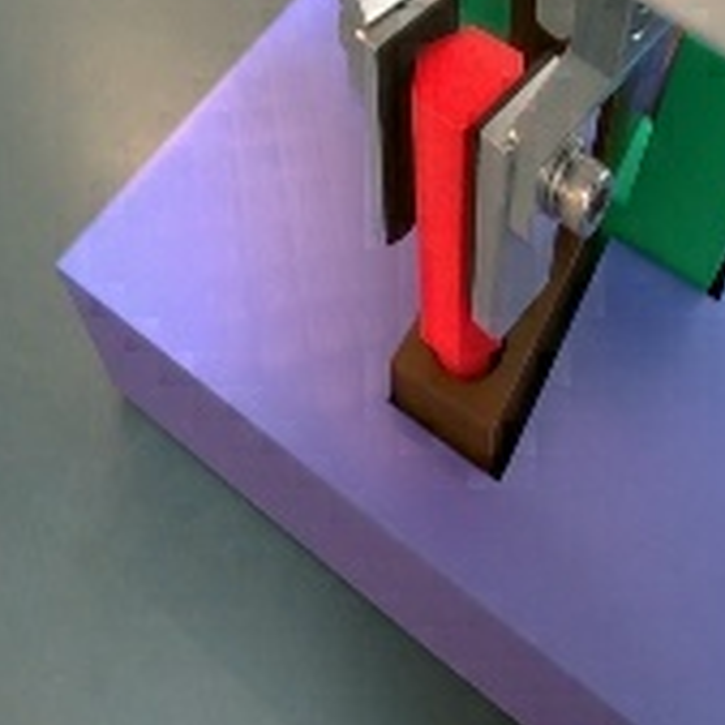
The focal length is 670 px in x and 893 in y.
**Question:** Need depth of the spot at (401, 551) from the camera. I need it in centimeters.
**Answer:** The spot at (401, 551) is at a depth of 16.5 centimeters.

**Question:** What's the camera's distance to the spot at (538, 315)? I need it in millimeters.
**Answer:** The distance from the camera to the spot at (538, 315) is 177 millimeters.

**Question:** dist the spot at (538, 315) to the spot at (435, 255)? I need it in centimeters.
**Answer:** The spot at (435, 255) lies at a distance from the spot at (538, 315) of about 4.3 centimeters.

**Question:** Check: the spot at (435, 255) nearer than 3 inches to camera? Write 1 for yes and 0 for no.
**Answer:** 0

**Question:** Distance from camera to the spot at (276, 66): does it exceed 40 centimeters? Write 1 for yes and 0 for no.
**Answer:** 0

